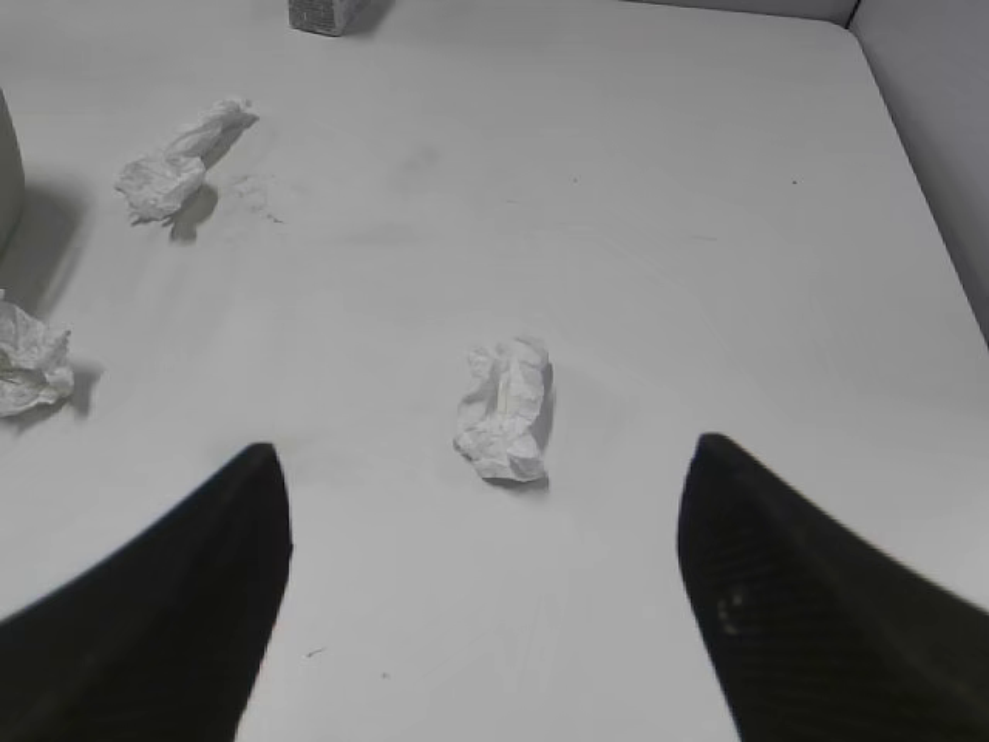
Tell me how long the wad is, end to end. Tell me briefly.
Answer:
Taking its longest dimension, the wad measures about 2.8 inches.
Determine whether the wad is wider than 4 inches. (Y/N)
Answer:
N
